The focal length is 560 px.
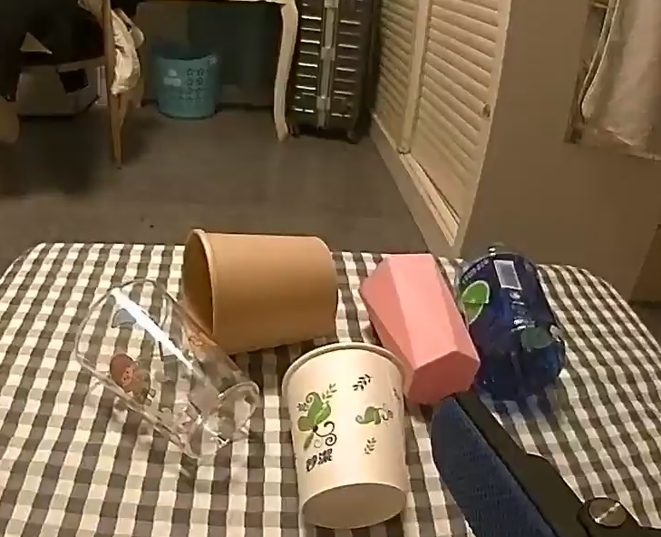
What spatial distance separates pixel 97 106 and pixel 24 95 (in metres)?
0.36

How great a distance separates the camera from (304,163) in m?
2.12

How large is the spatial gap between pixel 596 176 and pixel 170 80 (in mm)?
1843

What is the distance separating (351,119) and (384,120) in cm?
14.7

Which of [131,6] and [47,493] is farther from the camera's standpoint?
[131,6]

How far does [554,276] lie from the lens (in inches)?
20.90

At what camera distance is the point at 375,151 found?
231.5 cm

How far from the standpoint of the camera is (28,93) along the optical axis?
2.05 m

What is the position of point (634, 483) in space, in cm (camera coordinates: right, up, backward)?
(21.3, -14.3, -31.7)

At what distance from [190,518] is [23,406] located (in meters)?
0.13

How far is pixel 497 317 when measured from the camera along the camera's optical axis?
369mm

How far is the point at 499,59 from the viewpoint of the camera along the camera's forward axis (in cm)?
112.6

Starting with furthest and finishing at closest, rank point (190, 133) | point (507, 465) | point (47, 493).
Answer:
point (190, 133) → point (47, 493) → point (507, 465)

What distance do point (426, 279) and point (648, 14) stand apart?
109.1 cm

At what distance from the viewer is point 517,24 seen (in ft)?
3.53

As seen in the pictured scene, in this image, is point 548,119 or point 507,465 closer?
point 507,465

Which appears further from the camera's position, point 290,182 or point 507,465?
point 290,182

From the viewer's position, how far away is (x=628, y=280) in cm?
147.9

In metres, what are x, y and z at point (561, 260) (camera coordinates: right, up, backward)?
(0.623, 0.013, -1.400)

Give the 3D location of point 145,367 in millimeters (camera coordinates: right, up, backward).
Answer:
(-99, -55, -288)

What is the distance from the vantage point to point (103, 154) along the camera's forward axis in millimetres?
1952

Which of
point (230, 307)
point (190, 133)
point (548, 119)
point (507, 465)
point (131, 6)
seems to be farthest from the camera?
point (190, 133)

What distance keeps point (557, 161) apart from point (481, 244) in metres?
0.28
